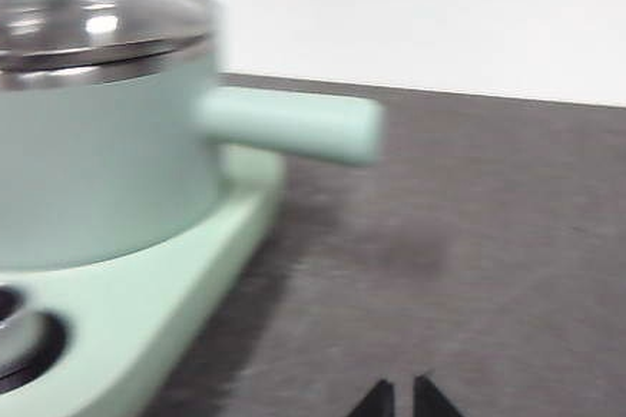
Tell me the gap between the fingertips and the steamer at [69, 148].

20.5 centimeters.

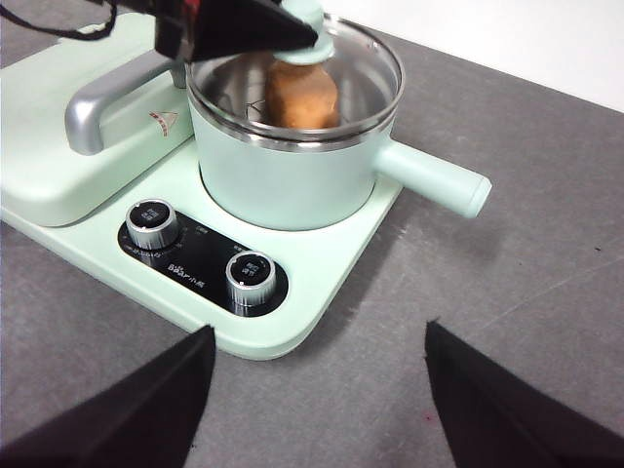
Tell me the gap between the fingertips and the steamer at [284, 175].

18.9 centimeters.

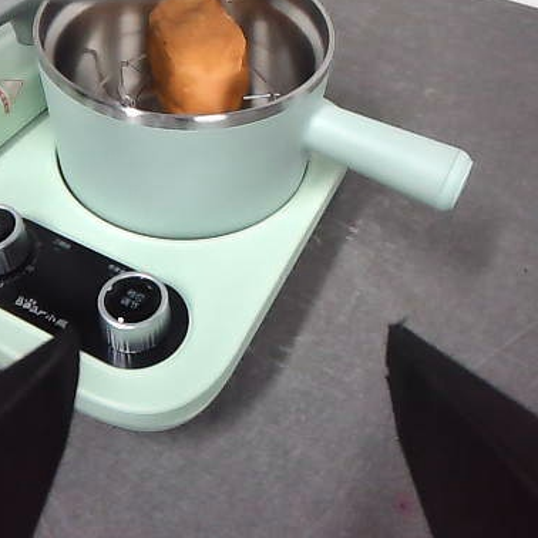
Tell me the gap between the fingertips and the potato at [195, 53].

23.2 centimeters.

